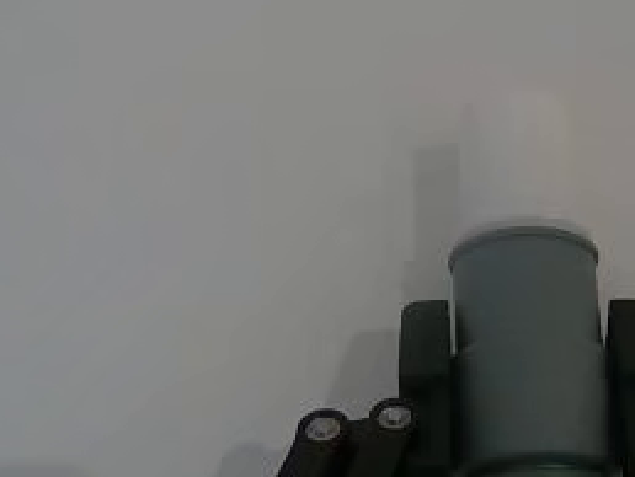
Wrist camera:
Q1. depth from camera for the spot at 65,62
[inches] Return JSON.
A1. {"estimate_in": 9}

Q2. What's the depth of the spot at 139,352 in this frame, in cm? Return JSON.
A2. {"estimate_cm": 19}

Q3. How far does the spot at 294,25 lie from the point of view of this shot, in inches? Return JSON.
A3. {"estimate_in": 9}

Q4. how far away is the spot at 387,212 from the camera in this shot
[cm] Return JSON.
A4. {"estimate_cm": 19}

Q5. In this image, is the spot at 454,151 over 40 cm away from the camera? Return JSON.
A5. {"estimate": false}

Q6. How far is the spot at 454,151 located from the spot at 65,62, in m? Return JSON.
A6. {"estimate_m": 0.09}

